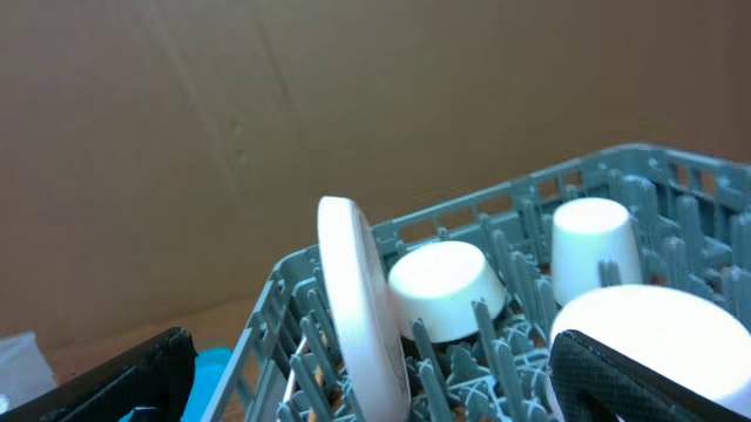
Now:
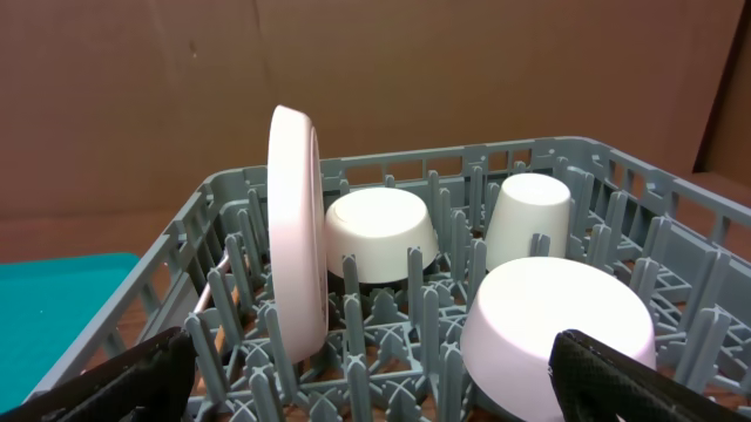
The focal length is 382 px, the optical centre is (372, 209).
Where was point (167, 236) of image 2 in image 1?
[250, 329]
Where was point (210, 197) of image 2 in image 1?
[281, 282]
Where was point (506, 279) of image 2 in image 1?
[577, 318]
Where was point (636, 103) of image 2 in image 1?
[684, 95]
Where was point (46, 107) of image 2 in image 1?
[138, 230]
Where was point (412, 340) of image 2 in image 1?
[498, 395]
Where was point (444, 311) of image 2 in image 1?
[525, 358]
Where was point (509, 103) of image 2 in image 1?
[546, 129]
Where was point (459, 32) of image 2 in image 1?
[477, 77]
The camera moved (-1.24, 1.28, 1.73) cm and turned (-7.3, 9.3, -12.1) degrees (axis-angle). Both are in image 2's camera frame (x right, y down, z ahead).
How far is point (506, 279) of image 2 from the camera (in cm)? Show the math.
In image 1: (577, 318)
Lens distortion: small
With the camera's turn undone = (577, 318) rotated by (7.3, -9.3, 12.1) degrees = (479, 292)
Shift in x = 479 - 506 = -27 px
Pixels from centre = 479 - 372 = 107 px
Depth = (focal length * move right - pixels from centre * move ahead) / shift = (382 * (-1.24) - 107 * 1.73) / (-27) = (-473.68 - 185.11) / (-27) = -658.79 / (-27) = 24.4 cm
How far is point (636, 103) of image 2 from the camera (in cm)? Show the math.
In image 1: (684, 95)
Lens distortion: small
With the camera's turn undone = (684, 95) rotated by (7.3, -9.3, 12.1) degrees = (620, 114)
Shift in x = 620 - 636 = -16 px
Pixels from centre = 620 - 372 = 248 px
Depth = (focal length * move right - pixels from centre * move ahead) / shift = (382 * (-1.24) - 248 * 1.73) / (-16) = (-473.68 - 429.04) / (-16) = -902.72 / (-16) = 56.4 cm
